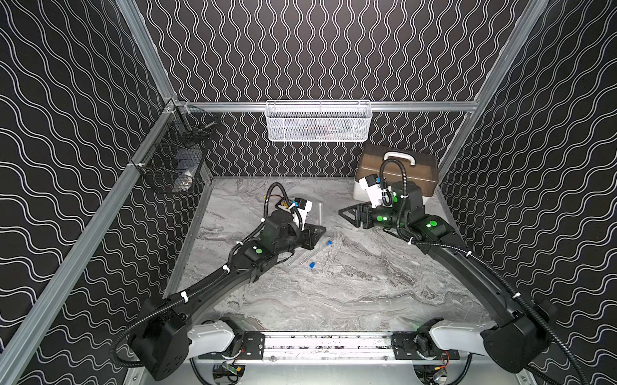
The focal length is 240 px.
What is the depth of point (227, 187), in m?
1.20
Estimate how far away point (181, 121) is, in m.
0.96
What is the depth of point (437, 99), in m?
0.95
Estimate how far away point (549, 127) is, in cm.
66.3
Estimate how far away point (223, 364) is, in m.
0.72
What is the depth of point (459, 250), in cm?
49.4
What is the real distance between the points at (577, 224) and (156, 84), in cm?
132.7
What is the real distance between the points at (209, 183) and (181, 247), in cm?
36.6
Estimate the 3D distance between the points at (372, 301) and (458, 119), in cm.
82.4
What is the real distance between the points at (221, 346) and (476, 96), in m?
1.22
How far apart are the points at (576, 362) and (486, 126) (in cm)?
83.2
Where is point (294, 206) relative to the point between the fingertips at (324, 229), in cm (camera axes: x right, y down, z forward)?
-8.9, -7.4, -9.8
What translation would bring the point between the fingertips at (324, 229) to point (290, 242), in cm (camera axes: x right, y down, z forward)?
-9.7, 2.5, -11.4
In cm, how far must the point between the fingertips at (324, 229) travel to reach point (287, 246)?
16.5
